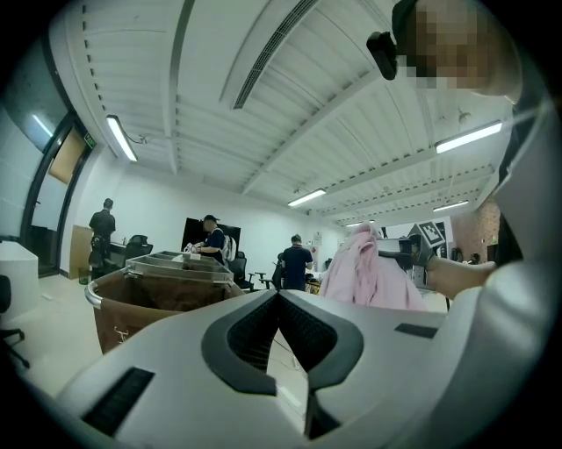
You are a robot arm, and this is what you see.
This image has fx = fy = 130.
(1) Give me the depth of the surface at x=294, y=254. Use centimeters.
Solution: The camera sees the surface at x=294, y=254 at a depth of 212.8cm.
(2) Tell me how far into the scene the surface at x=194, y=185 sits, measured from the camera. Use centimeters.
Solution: The depth of the surface at x=194, y=185 is 294.0cm.
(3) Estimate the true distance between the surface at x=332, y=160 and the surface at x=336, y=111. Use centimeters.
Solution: The estimated distance from the surface at x=336, y=111 to the surface at x=332, y=160 is 119.9cm.
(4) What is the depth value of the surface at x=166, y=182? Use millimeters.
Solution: The distance between the lens and the surface at x=166, y=182 is 2518mm.
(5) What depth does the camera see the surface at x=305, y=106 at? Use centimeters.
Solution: The distance between the lens and the surface at x=305, y=106 is 134.4cm.
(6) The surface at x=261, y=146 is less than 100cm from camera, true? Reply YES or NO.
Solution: NO
